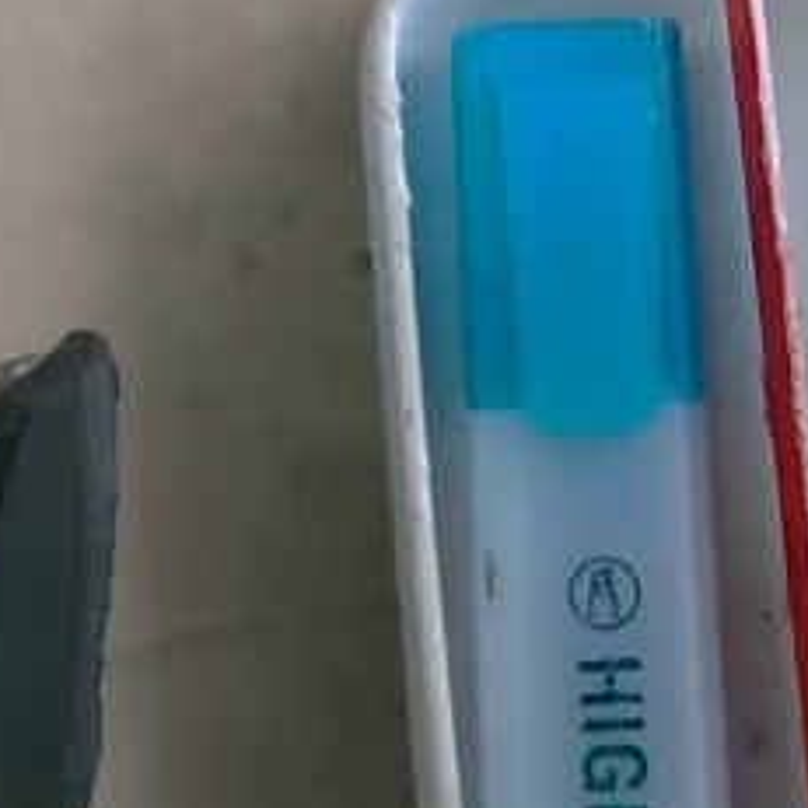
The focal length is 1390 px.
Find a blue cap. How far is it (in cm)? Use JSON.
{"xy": [578, 285], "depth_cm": 12.9}
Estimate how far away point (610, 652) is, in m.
0.128
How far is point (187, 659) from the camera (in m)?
0.140
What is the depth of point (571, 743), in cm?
12.7
